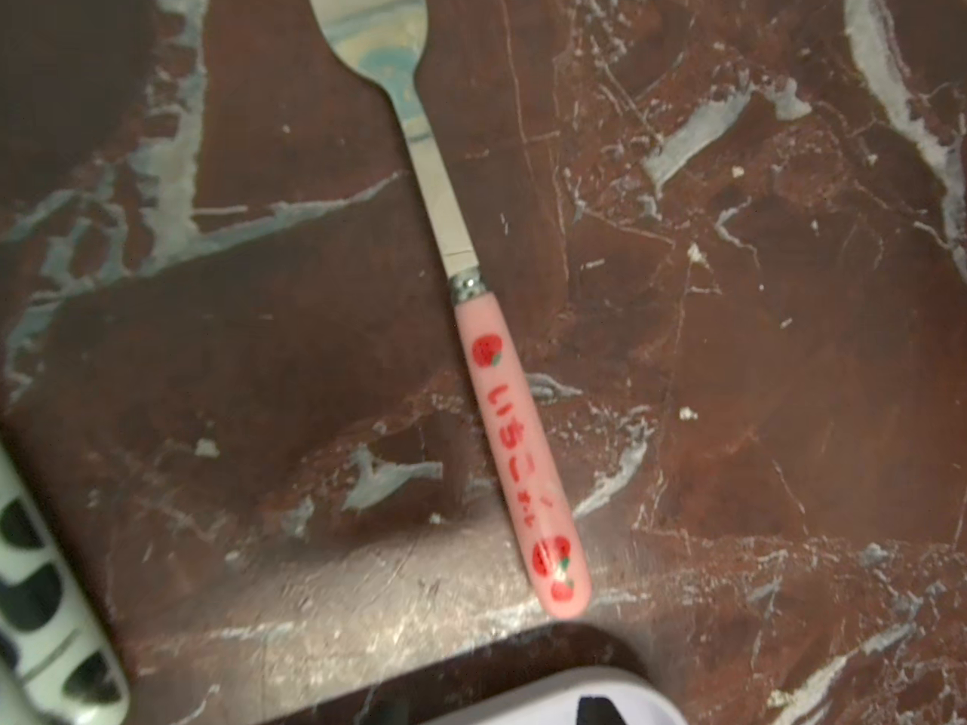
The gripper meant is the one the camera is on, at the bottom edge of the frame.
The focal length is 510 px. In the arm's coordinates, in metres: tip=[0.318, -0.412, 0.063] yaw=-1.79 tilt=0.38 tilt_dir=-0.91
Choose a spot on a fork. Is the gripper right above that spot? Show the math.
Fork: at (372, 16)
Going straight down, the gripper lands at: (450, 600)
Gap right in the image ≈ -0.014 m
Gap up in the image ≈ 0.128 m
Image right, in the arm's axes = (cos(yaw), sin(yaw)) = (cos(-1.79), sin(-1.79)) = (-0.217, -0.976)
Image up, in the arm's axes = (-sin(yaw), cos(yaw)) = (0.976, -0.217)
Move = gap right × image right + gap up × image up = -0.014 × (-0.217, -0.976) + 0.128 × (0.976, -0.217) = (0.128, -0.014) m
Goal = tip + move = (0.318, -0.412) + (0.128, -0.014) = (0.446, -0.426) m
Length of the move = √(0.128² + (-0.014)²) = 0.129 m
Lined up (within 0.02 m)? 0.129 ≥ 0.02, so no
